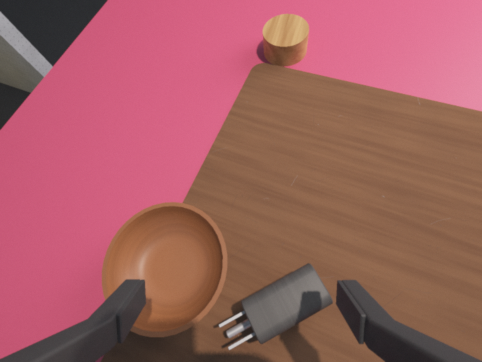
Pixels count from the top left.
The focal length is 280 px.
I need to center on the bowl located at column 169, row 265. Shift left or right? left
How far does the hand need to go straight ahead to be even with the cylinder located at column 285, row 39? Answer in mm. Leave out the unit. 153
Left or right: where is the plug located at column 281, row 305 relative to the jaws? right
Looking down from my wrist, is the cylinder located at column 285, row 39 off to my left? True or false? false
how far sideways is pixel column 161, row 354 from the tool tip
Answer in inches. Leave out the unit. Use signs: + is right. -2.1
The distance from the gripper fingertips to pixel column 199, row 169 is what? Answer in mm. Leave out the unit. 133
